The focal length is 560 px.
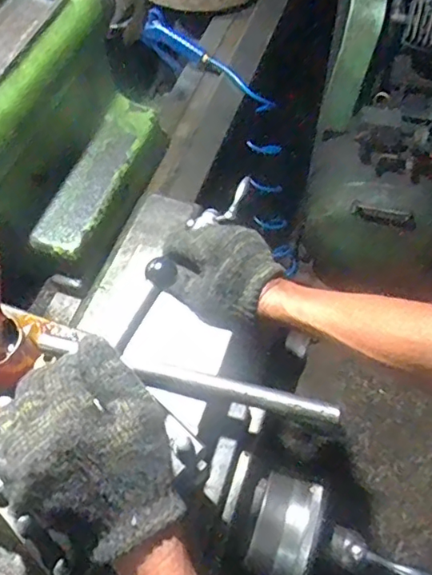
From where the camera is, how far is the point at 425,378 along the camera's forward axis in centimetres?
41.4

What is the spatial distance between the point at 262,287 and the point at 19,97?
1.174 feet

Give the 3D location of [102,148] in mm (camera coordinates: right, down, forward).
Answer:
(-168, -207, 812)

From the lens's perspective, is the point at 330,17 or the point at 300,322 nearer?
the point at 300,322

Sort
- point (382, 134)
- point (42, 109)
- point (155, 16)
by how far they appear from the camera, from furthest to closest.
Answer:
point (382, 134), point (155, 16), point (42, 109)

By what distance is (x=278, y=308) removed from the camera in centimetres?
53.7

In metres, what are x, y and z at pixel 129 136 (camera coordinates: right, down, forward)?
(-0.131, -0.229, 0.827)

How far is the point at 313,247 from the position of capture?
5.002 ft

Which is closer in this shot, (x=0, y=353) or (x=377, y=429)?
(x=0, y=353)

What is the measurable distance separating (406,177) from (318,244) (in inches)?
11.90

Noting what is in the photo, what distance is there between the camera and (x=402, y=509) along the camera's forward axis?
138.5 centimetres

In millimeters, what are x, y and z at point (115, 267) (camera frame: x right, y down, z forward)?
(-139, -28, 765)

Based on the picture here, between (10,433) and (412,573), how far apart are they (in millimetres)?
406

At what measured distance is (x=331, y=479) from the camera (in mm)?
1460

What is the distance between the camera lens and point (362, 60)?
1249 millimetres

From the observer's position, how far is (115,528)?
346mm

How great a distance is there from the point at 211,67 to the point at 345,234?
0.601m

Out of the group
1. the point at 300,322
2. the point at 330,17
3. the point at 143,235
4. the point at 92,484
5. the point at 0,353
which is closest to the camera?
the point at 92,484

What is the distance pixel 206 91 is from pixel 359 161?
19.74 inches

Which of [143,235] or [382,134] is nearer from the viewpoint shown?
[143,235]

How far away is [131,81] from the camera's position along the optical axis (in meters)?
0.997

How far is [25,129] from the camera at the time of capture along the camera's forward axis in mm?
662

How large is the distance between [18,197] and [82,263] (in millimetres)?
119
